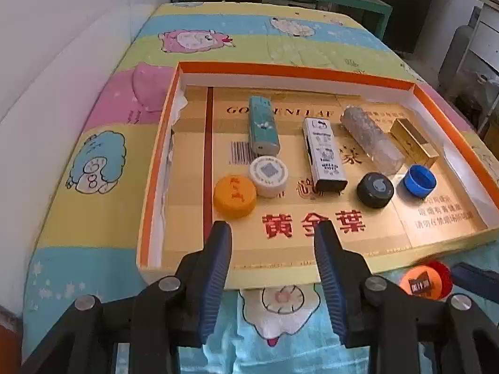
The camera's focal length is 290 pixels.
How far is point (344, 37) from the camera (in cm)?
54.2
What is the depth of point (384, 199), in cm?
21.3
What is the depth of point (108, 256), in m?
0.155
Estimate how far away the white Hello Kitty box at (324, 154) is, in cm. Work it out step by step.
True size ≈ 2.7 cm
Edge pixels: (308, 158), (339, 152)
Size in the image = sqrt((339 - 308)^2 + (158 - 152)^2) = 32 px
Distance from the camera = focal length * true size / size in the image = 290 * 2.7 / 32 = 24.5 cm
